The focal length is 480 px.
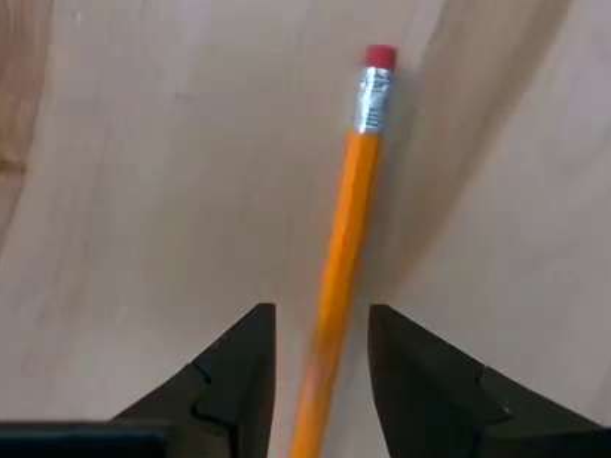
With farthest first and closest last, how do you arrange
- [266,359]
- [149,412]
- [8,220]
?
[8,220]
[266,359]
[149,412]

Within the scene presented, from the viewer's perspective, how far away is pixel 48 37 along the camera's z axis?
10.9 cm

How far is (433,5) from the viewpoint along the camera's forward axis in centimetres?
11.9

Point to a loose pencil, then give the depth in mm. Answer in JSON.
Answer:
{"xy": [338, 256], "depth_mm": 118}

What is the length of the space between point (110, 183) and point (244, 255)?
3.8cm

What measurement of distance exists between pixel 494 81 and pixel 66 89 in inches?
4.15

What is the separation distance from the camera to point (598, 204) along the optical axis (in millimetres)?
136

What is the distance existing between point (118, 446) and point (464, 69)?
0.12 meters

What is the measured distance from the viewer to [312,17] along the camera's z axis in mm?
116

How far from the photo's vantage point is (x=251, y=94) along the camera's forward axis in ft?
0.39

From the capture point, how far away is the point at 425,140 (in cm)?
12.6

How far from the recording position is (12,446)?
0.109 feet

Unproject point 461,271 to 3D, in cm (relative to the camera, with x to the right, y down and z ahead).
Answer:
(4.3, 1.2, 13.5)

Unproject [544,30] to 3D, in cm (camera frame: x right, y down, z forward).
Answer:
(6.0, -5.0, 12.4)

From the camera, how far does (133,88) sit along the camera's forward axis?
114mm

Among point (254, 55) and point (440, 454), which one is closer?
point (440, 454)

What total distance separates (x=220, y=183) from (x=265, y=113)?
0.067 ft
